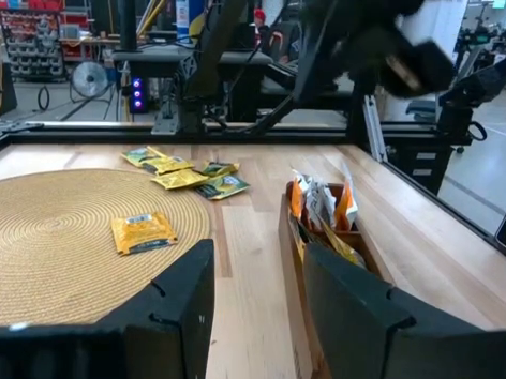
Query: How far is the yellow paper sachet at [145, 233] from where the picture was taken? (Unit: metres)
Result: 0.33 metres
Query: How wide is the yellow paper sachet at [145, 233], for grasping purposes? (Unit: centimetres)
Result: 5 centimetres
